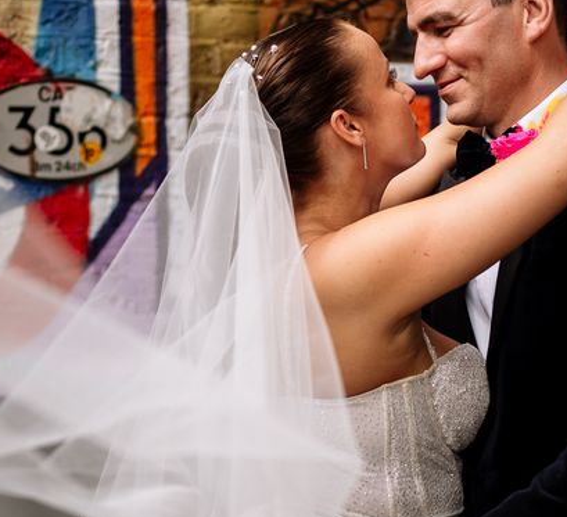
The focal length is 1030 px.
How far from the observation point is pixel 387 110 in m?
1.72

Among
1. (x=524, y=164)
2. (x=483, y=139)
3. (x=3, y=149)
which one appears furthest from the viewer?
(x=3, y=149)

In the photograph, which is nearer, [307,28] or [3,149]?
[307,28]

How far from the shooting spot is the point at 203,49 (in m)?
3.41

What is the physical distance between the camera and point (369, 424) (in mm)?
1584

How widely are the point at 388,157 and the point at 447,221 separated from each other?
29 centimetres

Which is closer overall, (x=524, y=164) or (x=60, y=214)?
(x=524, y=164)

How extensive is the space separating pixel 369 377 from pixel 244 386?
19 centimetres

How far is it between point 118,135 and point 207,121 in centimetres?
165

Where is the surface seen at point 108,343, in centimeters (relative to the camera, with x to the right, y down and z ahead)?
(-33, 16, 191)

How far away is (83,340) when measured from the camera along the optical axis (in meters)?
1.97

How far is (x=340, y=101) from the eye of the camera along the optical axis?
1.69m

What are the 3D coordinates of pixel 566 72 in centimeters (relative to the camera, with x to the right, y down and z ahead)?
(52, -34, 192)

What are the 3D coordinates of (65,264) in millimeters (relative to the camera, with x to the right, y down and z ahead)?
(-701, 18, 3285)

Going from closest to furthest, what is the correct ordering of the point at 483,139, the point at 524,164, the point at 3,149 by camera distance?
the point at 524,164
the point at 483,139
the point at 3,149

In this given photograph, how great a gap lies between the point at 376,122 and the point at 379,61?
11 centimetres

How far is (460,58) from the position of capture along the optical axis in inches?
74.5

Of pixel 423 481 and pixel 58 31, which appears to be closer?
pixel 423 481

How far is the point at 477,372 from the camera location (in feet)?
5.52

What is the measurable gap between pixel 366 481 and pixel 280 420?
17 cm

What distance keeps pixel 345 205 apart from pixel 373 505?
487mm

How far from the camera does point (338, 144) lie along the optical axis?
67.2 inches

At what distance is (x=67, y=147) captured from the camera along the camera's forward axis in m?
3.27
